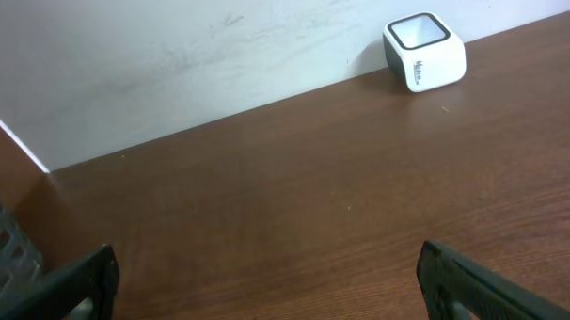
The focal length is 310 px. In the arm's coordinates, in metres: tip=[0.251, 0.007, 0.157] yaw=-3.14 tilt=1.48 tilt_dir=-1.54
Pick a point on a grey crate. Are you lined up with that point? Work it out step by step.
Grey crate: pixel (4, 257)
Spot straight below the gripper: below the image
Gap right in the image ≈ -0.313 m
Gap up in the image ≈ 0.141 m
Image right, in the arm's axes = (cos(yaw), sin(yaw)) = (cos(-3.14), sin(-3.14)) = (-1.000, -0.002)
Image up, in the arm's axes = (-sin(yaw), cos(yaw)) = (0.002, -1.000)
Move = gap right * image right + gap up * image up = -0.313 * (-1.000, -0.002) + 0.141 * (0.002, -1.000) = (0.313, -0.140) m
Target = tip + move = (0.251, 0.007) + (0.313, -0.140) = (0.564, -0.133) m
Distance to move = sqrt(0.313^2 + (-0.140)^2) = 0.343 m
Lined up (within 0.02 m)? 0.343 >= 0.02, so no
